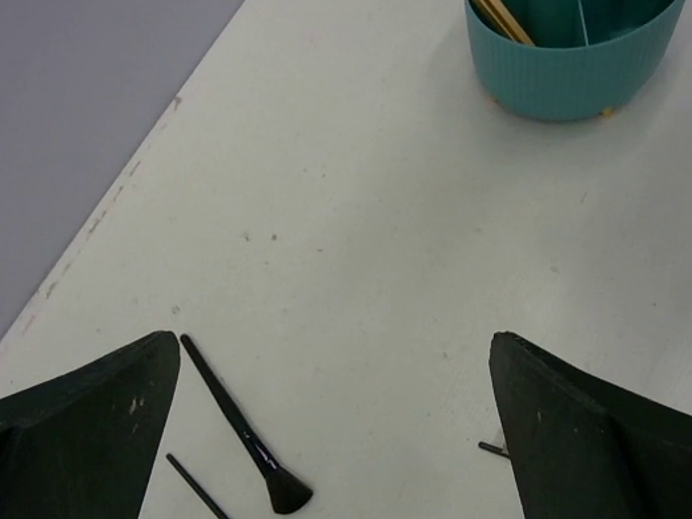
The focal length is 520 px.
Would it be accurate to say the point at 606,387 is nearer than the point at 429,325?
Yes

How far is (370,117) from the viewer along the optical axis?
0.478 metres

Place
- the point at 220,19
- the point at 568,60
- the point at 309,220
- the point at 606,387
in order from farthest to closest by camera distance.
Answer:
the point at 220,19 → the point at 309,220 → the point at 568,60 → the point at 606,387

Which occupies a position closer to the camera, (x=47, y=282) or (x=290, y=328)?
(x=290, y=328)

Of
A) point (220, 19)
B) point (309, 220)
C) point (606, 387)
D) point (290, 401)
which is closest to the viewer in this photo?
point (606, 387)

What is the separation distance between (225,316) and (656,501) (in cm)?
40.0

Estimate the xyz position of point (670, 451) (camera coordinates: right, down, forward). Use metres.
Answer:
(0.041, 0.025, 0.064)

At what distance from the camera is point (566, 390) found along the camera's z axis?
0.096m

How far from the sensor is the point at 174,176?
0.521 m

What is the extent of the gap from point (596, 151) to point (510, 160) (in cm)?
6.4

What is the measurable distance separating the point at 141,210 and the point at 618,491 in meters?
0.508

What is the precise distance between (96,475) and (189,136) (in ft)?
1.571

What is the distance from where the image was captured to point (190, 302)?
45.6cm

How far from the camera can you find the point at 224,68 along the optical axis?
22.09 inches

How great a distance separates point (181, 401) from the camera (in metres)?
0.420

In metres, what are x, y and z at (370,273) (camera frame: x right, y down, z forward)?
(0.020, 0.011, 0.416)

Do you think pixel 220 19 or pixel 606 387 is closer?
pixel 606 387

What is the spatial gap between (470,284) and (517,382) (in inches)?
10.59

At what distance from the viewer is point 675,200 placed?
36.7 cm

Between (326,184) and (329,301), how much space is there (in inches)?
4.32

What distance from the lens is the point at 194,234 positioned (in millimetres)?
484

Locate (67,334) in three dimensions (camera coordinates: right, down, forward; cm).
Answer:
(-26.0, 7.0, 48.2)

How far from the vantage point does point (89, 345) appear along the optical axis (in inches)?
18.48
